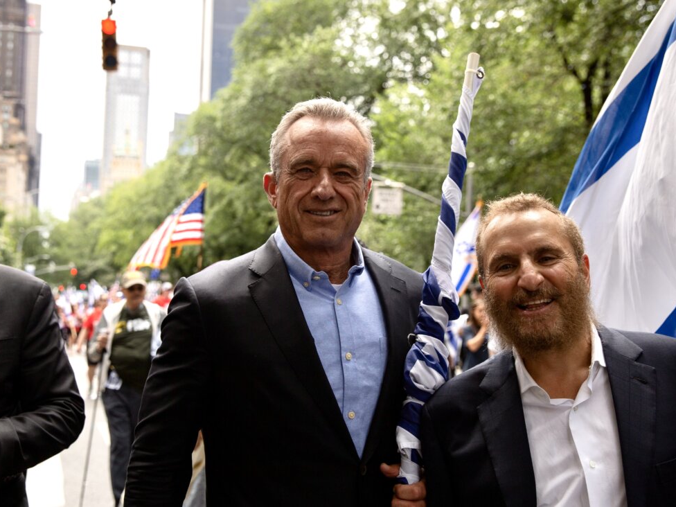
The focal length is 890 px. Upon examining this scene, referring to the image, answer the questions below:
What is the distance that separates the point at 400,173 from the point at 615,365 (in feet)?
96.5

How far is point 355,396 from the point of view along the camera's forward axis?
2.91 m

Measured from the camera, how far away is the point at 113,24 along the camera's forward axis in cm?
1217

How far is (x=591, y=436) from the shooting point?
2686 millimetres

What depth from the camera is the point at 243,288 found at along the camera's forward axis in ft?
9.94

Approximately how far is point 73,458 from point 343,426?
9.02m

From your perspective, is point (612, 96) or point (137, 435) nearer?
point (137, 435)

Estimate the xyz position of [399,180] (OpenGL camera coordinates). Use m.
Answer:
(2.22, 2.62, -31.82)

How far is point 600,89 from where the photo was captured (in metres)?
18.8

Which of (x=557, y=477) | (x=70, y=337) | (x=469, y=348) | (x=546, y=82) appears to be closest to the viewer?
(x=557, y=477)

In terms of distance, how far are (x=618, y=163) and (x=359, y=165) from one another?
1425mm

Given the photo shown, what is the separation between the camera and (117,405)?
805 cm

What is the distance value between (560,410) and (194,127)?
3655 cm

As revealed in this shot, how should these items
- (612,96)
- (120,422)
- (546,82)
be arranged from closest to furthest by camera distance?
(612,96) → (120,422) → (546,82)

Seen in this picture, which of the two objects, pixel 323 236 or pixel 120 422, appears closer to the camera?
pixel 323 236

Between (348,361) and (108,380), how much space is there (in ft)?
19.1

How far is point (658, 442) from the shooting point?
2.63 meters

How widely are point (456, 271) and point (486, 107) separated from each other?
801 centimetres

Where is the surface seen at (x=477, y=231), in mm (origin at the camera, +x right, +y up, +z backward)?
(499, 78, -3184)

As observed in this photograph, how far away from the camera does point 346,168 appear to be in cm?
304

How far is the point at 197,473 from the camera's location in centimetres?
320

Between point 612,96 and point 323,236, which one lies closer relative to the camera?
point 323,236

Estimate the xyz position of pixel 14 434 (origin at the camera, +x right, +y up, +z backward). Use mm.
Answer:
(-1148, -642, -3115)
